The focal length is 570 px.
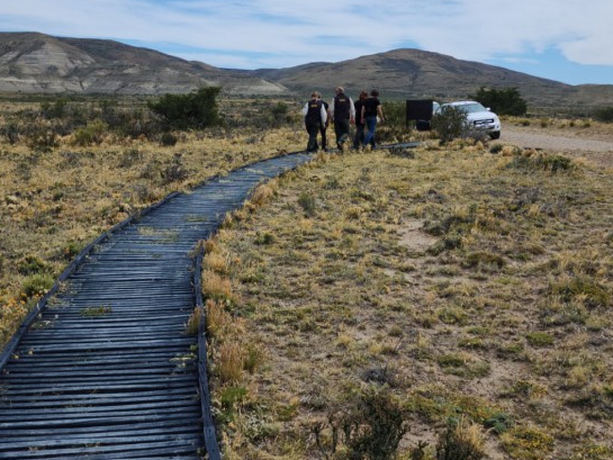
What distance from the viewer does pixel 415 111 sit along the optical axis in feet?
93.7

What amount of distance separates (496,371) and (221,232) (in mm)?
5988

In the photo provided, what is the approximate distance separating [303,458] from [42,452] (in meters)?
2.04

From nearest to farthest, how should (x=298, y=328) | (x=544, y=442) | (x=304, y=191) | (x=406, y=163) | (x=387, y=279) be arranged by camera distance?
(x=544, y=442) → (x=298, y=328) → (x=387, y=279) → (x=304, y=191) → (x=406, y=163)

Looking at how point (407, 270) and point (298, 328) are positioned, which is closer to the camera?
point (298, 328)

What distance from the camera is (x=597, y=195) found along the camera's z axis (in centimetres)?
1366

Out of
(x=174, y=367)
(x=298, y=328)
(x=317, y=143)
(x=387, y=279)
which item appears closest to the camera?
(x=174, y=367)

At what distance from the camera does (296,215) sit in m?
12.4

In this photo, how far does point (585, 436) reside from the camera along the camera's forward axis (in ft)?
16.3

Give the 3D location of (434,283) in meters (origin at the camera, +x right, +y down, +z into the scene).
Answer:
(1.94, 0.82, 8.67)

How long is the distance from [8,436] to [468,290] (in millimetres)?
6016

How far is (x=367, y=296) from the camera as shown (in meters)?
8.10

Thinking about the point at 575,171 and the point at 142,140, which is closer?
the point at 575,171

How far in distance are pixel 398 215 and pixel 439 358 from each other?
21.0 feet

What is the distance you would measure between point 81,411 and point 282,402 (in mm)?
1818

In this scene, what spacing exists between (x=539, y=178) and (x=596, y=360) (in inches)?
411

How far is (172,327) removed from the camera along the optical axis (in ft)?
21.8

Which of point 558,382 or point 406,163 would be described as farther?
point 406,163

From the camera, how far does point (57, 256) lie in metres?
9.78

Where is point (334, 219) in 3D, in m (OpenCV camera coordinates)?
(0.59, -0.21, 12.10)

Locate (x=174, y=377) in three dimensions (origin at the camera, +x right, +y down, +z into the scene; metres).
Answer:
(-1.29, 1.44, 5.56)

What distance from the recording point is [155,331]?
6564mm

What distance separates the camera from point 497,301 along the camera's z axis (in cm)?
792
